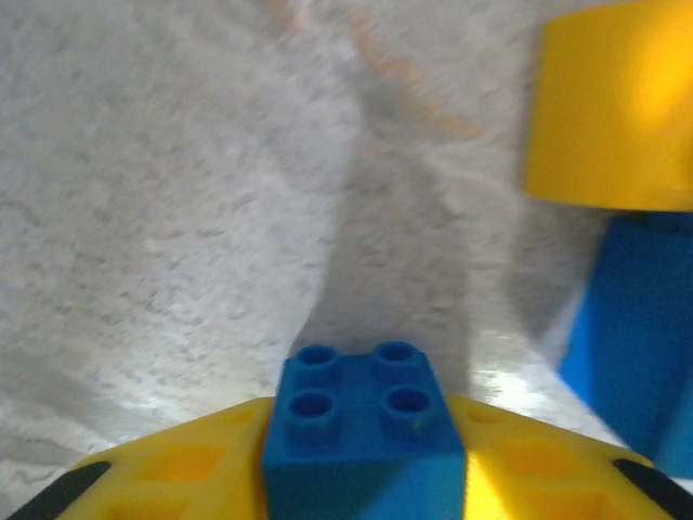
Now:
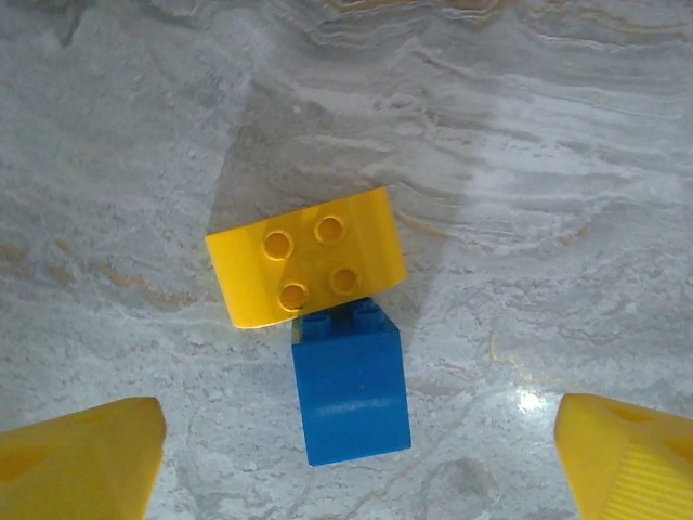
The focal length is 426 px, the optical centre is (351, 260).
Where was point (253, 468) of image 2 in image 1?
hidden
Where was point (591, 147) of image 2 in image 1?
out of view
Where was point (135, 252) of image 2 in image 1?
[416, 14]
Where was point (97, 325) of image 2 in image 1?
[307, 126]
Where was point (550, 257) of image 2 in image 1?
out of view
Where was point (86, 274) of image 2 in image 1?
[318, 25]
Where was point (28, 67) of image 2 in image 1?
out of view
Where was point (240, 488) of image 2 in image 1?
hidden
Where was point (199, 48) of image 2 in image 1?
out of view
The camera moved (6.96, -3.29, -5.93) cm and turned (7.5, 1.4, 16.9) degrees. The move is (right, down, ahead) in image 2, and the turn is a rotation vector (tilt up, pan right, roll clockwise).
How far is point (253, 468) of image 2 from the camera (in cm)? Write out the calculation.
Match in image 1: hidden, so can't triangulate
Estimated depth: about 15.6 cm
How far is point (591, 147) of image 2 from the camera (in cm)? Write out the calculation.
Match in image 1: out of view, so can't triangulate
Estimated depth: about 15.8 cm
